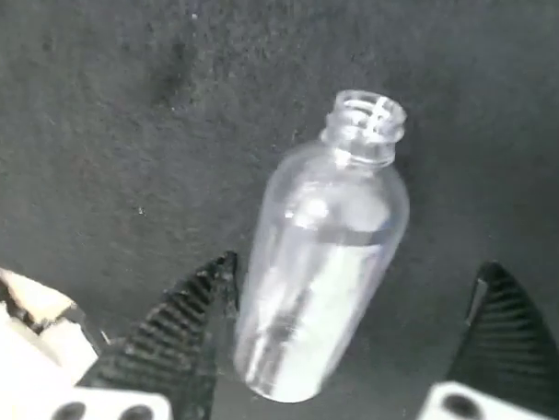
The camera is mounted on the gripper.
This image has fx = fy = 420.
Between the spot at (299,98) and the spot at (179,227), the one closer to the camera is the spot at (299,98).
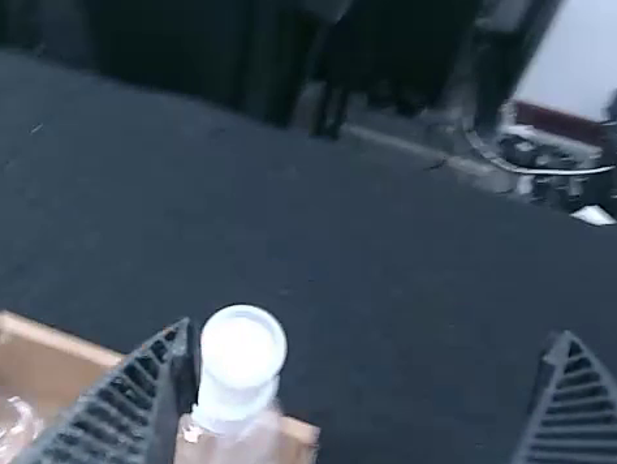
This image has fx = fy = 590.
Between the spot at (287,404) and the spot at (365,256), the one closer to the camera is the spot at (287,404).
